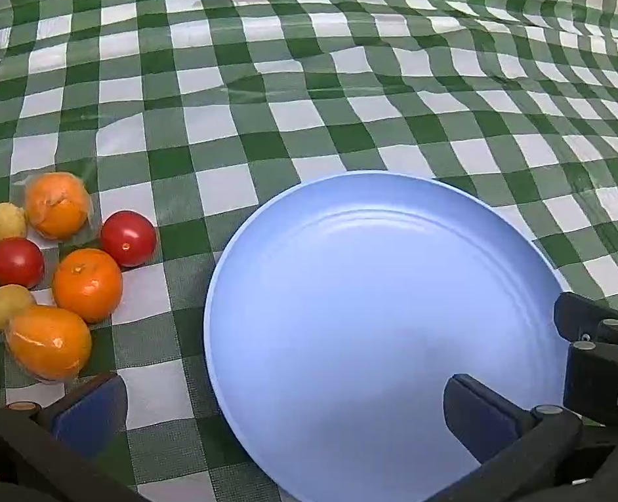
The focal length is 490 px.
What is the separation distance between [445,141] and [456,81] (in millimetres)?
90

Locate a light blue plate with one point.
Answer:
(368, 242)

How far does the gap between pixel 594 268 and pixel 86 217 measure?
0.335 m

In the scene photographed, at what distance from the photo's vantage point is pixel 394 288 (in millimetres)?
264

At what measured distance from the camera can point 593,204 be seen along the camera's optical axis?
0.342 meters

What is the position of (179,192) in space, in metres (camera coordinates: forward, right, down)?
(0.283, -0.077, -0.035)

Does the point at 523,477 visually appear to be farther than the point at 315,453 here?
No

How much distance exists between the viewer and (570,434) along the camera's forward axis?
0.079 metres

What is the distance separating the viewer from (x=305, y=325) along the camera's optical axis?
24.3 centimetres

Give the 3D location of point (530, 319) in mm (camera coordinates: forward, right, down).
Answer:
(259, 128, 39)

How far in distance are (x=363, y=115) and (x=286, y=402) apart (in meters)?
0.219

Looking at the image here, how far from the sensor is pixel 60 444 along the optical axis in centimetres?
7.3

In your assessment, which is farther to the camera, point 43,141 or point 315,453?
point 43,141

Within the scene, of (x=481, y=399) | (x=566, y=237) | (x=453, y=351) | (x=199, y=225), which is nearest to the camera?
(x=481, y=399)

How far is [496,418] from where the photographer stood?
0.330ft

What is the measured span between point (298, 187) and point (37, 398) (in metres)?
0.175

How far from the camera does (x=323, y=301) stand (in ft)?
0.829

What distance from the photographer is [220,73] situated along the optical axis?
355mm
